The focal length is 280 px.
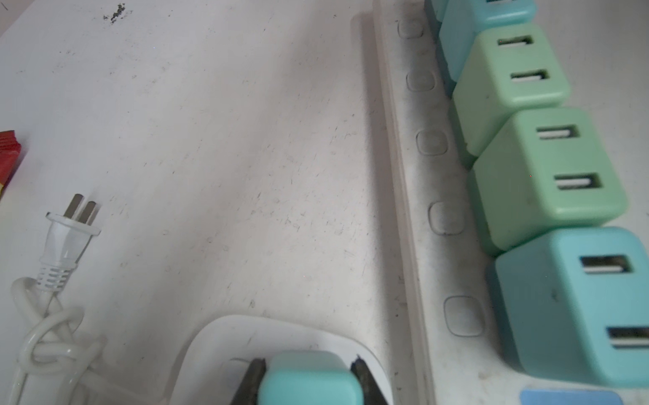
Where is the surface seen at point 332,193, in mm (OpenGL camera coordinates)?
(4, 5, -187)

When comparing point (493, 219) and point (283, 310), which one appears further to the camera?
point (283, 310)

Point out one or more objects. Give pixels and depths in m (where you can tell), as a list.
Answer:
- small white rounded socket block (290, 335)
- long white power strip (412, 147): 0.160 m

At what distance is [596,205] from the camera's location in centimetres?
9.2

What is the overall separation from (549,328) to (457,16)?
134 millimetres

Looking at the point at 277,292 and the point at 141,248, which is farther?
the point at 141,248

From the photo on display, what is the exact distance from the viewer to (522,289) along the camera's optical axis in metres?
0.104

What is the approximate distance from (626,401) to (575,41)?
8.36 inches

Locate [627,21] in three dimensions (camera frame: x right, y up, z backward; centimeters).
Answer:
(21.1, 11.8, -21.5)

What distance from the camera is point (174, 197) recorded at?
0.200m

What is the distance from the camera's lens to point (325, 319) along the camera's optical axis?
6.16 inches

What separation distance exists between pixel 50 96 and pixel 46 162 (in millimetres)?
76

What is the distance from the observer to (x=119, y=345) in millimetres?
163

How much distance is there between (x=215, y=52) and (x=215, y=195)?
0.447ft

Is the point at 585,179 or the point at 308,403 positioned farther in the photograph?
the point at 585,179

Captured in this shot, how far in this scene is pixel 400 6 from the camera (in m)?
0.205

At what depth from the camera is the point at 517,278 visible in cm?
10.6

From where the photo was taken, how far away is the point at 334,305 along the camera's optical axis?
159 millimetres
